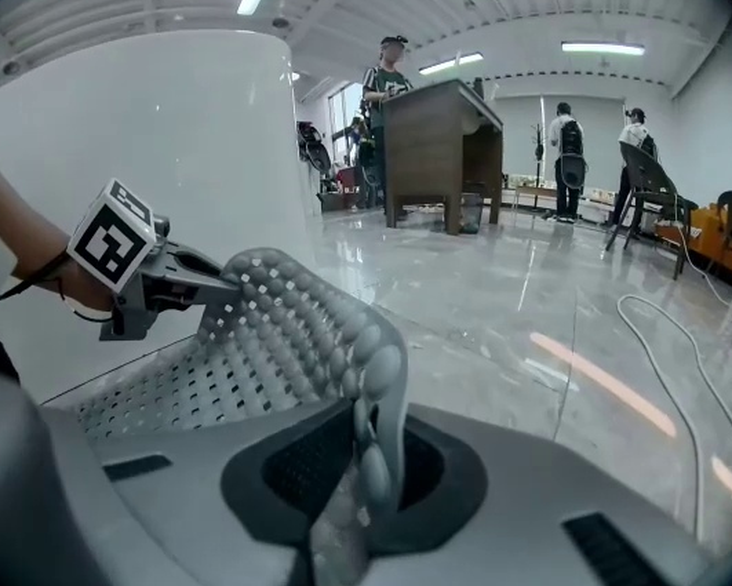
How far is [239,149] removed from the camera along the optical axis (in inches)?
11.36

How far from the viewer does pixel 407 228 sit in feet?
3.99

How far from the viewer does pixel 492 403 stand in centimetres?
19.1

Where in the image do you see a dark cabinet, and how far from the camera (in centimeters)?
(443, 144), 82.5 centimeters

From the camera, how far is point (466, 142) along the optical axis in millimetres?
1289

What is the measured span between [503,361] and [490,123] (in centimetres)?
155.4

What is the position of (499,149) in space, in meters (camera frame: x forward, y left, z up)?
(1.163, -0.958, 1.011)

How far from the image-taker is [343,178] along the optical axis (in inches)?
141.09

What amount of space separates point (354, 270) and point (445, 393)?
1.389ft

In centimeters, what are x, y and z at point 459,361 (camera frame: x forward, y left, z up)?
(25.2, -12.2, -9.0)

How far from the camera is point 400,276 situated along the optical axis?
1.723ft

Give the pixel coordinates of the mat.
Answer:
(270, 337)

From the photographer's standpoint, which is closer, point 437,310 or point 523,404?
point 523,404

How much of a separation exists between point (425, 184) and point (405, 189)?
0.12 metres

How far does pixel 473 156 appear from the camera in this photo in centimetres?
130.5

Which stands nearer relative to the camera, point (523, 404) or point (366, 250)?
point (523, 404)

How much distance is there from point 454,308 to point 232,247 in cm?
42.8

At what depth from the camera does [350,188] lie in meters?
3.68

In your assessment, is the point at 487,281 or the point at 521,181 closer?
the point at 487,281
